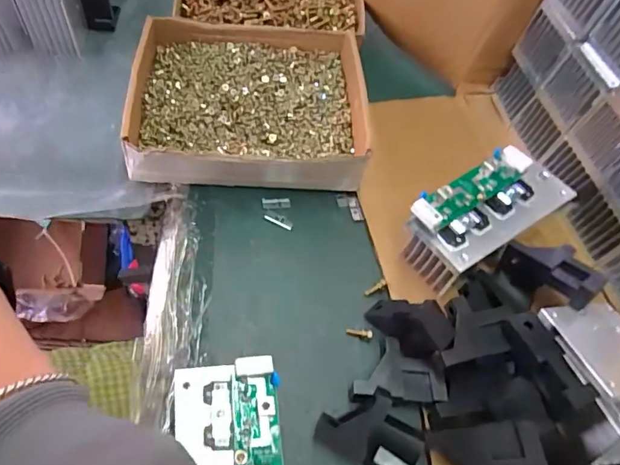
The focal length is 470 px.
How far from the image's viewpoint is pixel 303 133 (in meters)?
0.46

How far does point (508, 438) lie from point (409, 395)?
0.06 meters

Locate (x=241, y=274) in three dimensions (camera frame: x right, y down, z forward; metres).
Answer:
(-0.058, 0.034, 0.384)

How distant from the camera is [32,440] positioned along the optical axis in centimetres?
17.1

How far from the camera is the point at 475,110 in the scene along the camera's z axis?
0.54 m

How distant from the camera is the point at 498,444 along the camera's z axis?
303mm

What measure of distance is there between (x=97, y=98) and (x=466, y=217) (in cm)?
36.6

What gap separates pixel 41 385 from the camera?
7.76 inches

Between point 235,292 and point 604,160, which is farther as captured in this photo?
point 604,160

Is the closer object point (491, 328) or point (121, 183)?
point (491, 328)

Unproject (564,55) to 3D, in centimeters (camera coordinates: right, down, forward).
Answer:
(21.9, -15.7, 44.3)

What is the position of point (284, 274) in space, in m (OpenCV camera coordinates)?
(-0.024, 0.034, 0.393)

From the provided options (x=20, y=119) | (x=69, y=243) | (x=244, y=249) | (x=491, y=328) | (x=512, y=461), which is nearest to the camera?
(x=512, y=461)

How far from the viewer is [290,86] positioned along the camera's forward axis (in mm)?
480

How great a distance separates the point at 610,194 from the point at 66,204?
45.8 cm

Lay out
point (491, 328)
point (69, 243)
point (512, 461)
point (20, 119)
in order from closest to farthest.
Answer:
point (512, 461)
point (491, 328)
point (20, 119)
point (69, 243)

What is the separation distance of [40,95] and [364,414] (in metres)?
0.43

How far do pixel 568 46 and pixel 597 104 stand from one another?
61 mm

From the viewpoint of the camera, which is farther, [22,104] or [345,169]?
[22,104]

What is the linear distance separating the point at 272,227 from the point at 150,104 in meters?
0.17

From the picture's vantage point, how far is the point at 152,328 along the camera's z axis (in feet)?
1.15

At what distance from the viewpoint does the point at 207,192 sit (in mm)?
427

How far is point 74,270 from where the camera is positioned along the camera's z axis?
0.74 metres
